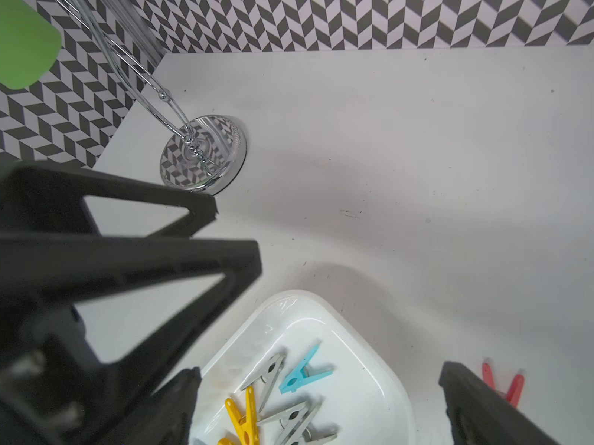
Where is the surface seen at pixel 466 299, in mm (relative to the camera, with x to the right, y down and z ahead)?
(172, 73, 250)

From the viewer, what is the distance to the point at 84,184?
121 mm

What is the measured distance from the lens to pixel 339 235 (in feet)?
1.001

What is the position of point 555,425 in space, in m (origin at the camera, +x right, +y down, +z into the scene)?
(0.215, 0.158, 0.201)

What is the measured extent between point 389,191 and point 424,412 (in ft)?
0.713

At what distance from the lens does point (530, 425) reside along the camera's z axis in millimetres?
61

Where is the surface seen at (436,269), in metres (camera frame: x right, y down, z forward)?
(0.151, 0.047, 0.267)

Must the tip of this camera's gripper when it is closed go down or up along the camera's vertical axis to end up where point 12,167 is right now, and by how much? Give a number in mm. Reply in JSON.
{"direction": "up", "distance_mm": 76}

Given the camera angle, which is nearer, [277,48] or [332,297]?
[332,297]

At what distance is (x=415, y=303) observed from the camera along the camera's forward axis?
25.8 cm

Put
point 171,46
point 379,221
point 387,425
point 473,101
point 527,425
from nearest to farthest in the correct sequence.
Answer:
point 527,425 → point 387,425 → point 379,221 → point 473,101 → point 171,46

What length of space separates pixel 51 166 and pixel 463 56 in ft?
1.615

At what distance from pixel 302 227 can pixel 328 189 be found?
0.060m

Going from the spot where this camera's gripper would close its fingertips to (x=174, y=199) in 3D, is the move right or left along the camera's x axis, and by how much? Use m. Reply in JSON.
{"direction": "left", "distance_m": 0.076}

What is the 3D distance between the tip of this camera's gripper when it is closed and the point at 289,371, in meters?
0.191

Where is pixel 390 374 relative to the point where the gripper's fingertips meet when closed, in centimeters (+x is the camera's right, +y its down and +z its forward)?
(6.8, 5.8, 9.9)

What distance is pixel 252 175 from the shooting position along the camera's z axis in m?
0.371

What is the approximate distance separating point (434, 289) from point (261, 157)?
0.280 metres

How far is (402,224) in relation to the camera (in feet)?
0.964

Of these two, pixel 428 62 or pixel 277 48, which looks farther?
pixel 277 48

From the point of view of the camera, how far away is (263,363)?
0.269m

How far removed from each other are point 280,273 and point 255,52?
0.414 m

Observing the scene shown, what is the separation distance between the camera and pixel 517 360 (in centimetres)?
22.3

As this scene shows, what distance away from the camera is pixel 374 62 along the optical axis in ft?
1.343

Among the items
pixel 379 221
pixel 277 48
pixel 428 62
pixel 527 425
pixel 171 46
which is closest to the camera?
pixel 527 425

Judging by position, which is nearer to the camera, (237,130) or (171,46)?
(237,130)

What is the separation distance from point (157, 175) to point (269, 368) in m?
0.345
